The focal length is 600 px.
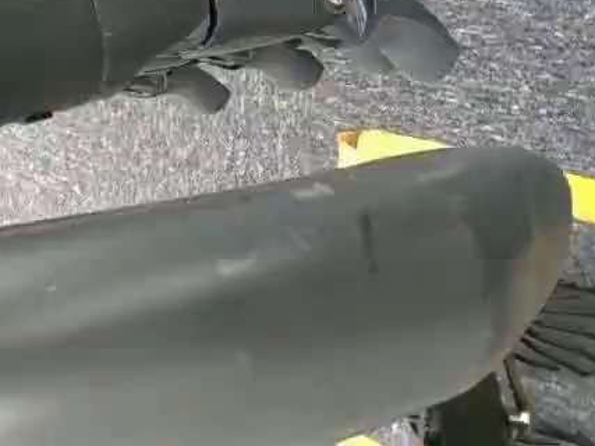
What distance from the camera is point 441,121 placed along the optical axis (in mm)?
667

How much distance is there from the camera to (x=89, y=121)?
1.101 meters

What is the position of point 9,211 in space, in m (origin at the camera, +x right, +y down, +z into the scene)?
(-0.681, -0.028, 1.394)

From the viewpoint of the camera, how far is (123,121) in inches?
40.77

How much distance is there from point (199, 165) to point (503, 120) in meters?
0.488

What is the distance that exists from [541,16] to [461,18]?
0.264 feet

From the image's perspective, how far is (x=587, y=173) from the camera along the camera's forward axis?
58.6 cm

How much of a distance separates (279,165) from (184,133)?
0.650 feet

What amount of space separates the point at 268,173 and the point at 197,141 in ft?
0.491

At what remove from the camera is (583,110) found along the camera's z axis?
57.3cm

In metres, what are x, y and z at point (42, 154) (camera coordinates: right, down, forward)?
(-0.534, -0.145, 1.238)

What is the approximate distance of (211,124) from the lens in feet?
2.954

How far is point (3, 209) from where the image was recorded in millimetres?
1414

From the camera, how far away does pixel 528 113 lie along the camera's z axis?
23.82 inches

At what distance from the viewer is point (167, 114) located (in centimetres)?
95.5

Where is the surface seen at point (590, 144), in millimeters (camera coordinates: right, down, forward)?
(282, -76, 577)

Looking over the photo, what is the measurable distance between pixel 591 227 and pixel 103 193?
855mm
